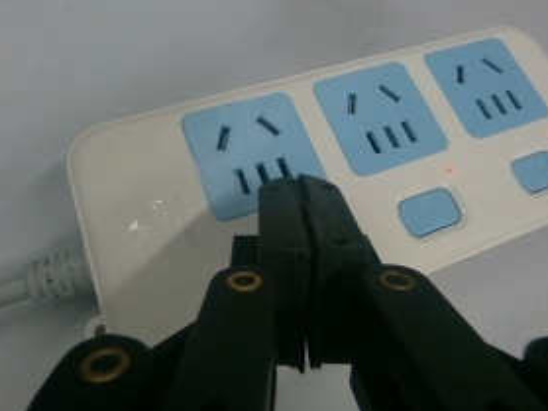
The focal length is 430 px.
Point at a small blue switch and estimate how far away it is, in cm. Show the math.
Position in the image: (431, 213)
Endpoints: (421, 193), (437, 231)
Span in pixels = sqrt((437 - 421)^2 + (231 - 193)^2) = 41 px
Real span ≈ 1.2 cm
Depth = focal length * real span / span in pixels = 430 * 1.2 / 41 = 12.6 cm
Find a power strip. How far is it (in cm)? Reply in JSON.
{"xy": [444, 126], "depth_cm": 13.4}
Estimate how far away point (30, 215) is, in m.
0.14
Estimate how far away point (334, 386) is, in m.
0.13
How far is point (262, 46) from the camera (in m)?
0.18
